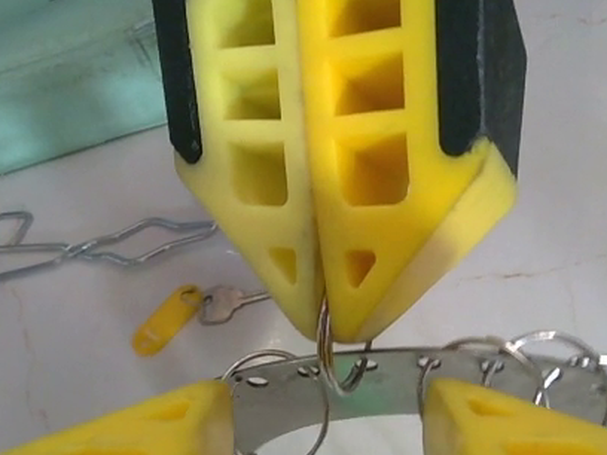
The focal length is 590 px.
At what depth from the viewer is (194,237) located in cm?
37.8

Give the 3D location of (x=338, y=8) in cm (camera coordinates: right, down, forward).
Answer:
(0.5, -3.1, 8.1)

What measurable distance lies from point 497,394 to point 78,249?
1.201ft

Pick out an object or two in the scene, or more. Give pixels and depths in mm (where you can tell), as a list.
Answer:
- keyring [496,379]
- yellow key [168,320]: 338 mm

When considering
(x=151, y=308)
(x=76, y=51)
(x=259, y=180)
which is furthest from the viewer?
(x=76, y=51)

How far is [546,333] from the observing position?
0.269 m

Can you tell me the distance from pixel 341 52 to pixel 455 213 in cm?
2.7

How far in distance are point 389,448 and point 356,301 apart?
0.192 metres

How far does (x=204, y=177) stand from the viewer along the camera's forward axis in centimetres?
9.5

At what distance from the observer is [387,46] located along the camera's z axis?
77 mm

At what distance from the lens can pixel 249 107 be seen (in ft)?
0.306

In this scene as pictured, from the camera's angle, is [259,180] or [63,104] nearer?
[259,180]

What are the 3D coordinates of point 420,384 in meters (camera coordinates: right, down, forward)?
(0.022, 0.030, 0.113)

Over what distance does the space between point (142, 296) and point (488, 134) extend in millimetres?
315

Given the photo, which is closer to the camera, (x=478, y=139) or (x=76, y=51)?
(x=478, y=139)

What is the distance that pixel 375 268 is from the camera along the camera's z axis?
0.281ft

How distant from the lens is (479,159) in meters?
0.076

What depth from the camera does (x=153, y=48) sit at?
432 mm
